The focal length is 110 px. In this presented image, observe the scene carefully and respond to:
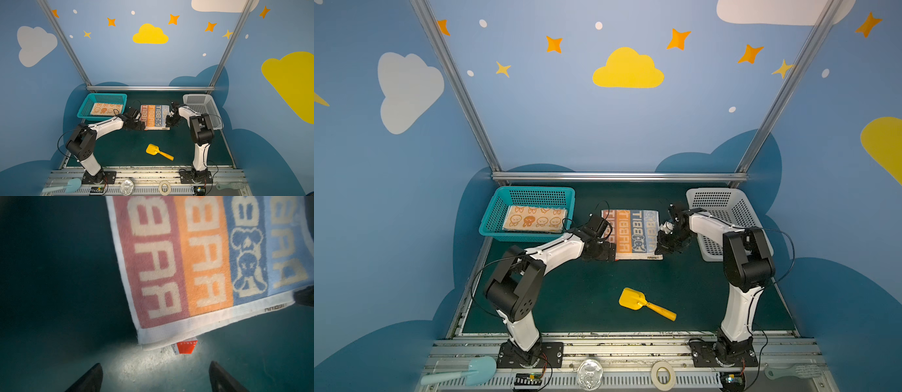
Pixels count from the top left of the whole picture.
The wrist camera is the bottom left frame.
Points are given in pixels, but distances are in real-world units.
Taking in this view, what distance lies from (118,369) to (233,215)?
218 millimetres

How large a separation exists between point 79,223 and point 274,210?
23.7 cm

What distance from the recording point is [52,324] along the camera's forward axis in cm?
10.9

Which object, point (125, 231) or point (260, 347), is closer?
point (125, 231)

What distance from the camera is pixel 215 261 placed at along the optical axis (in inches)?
5.15

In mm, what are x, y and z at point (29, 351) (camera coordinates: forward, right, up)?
(107, -124, -49)

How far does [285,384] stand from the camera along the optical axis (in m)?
0.196

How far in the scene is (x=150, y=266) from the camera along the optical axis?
0.378ft

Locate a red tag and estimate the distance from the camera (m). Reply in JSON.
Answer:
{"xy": [186, 347], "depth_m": 0.133}

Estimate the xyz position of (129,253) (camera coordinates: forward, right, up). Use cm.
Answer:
(11.0, -2.6, 4.2)

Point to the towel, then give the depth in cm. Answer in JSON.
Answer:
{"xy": [195, 264], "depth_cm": 12.6}

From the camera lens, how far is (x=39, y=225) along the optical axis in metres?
0.100

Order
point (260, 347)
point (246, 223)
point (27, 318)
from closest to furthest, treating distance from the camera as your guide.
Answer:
point (27, 318) → point (246, 223) → point (260, 347)

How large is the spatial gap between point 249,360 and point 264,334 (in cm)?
4.5

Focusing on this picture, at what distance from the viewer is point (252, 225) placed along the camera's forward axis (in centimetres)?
13.9

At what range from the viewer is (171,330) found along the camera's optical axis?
0.125 m

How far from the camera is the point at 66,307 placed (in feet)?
0.363

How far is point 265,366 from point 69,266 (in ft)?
1.014
